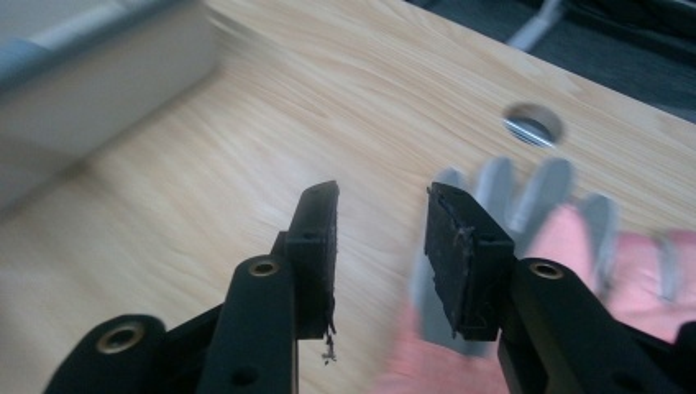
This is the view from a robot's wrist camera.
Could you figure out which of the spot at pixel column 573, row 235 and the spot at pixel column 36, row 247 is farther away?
The spot at pixel column 36, row 247.

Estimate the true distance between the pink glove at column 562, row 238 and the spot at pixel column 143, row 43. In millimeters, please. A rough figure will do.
294mm.

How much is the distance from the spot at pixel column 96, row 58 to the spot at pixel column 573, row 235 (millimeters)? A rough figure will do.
306mm.

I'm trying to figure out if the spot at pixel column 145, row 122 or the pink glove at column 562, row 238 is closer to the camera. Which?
The pink glove at column 562, row 238.

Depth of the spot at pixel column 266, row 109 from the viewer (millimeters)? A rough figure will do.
305mm.

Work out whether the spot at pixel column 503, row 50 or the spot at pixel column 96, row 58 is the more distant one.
The spot at pixel column 503, row 50.

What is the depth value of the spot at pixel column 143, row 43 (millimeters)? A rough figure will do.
249mm.

